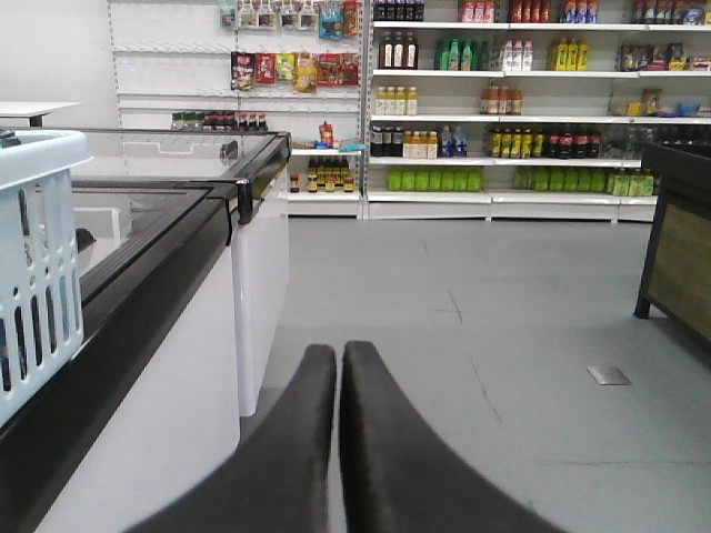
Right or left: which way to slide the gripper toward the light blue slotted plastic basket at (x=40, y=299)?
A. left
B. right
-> A
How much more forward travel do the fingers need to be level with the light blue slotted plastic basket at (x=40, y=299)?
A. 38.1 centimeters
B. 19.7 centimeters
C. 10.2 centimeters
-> B
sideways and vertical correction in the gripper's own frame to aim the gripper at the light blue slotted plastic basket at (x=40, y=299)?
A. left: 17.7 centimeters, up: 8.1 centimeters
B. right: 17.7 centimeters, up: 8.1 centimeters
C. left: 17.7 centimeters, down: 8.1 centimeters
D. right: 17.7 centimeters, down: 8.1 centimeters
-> C
